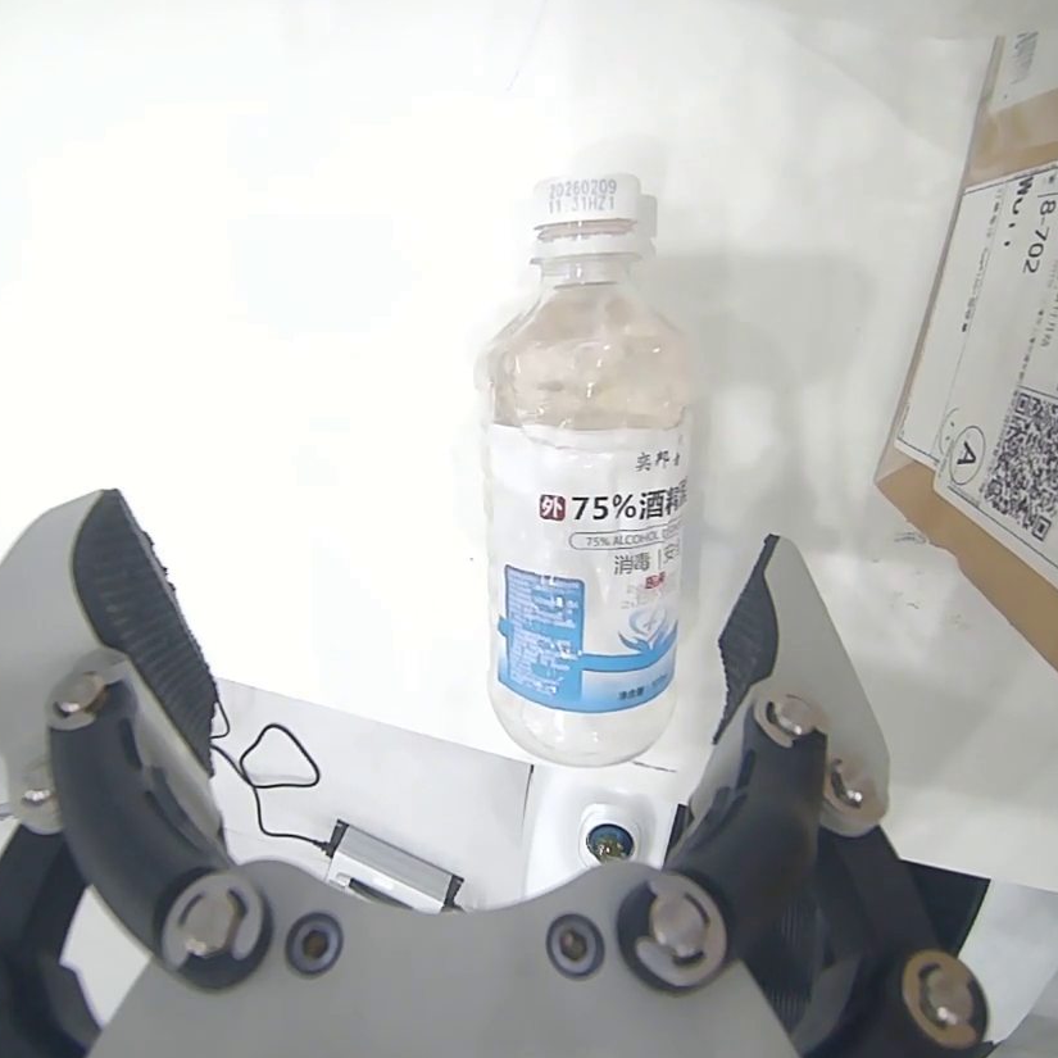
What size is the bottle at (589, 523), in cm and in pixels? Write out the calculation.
Physical size ≈ 17.2 cm
Endpoints: (579, 177), (596, 764)
Apparent size = √((596 - 579)² + (764 - 177)²) = 587 px
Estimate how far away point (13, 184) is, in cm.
24.5
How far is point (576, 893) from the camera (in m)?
0.060
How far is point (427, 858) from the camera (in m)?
1.176
